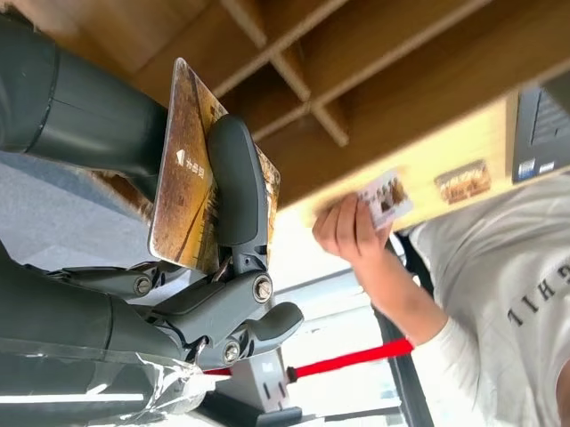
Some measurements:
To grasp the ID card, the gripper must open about 46 mm.
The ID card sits 452 mm from the camera.
